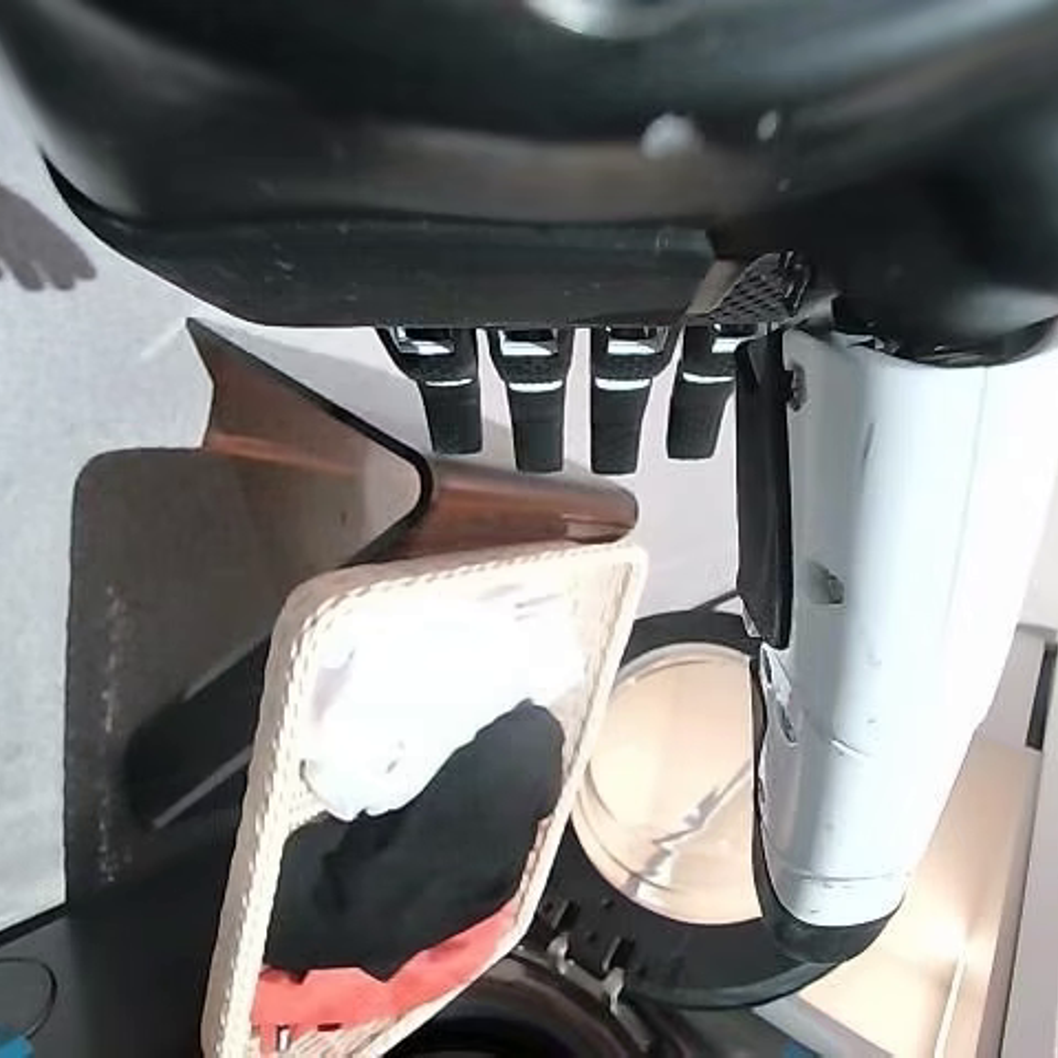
Give me the width of the white garment at x=419, y=673, please. Report lengths in m.
0.175 metres

